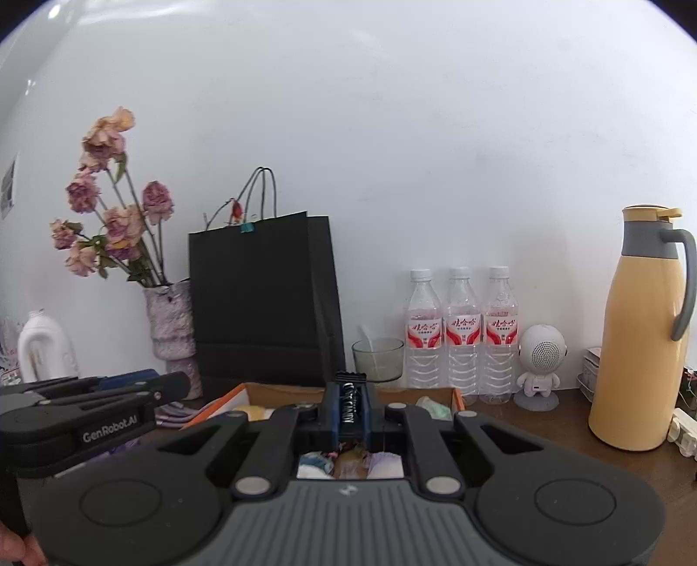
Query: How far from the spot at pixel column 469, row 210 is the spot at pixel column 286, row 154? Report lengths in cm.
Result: 34.5 centimetres
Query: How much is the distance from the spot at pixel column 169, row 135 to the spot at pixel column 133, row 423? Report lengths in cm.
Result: 76.0 centimetres
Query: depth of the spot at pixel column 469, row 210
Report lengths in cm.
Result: 48.9 centimetres
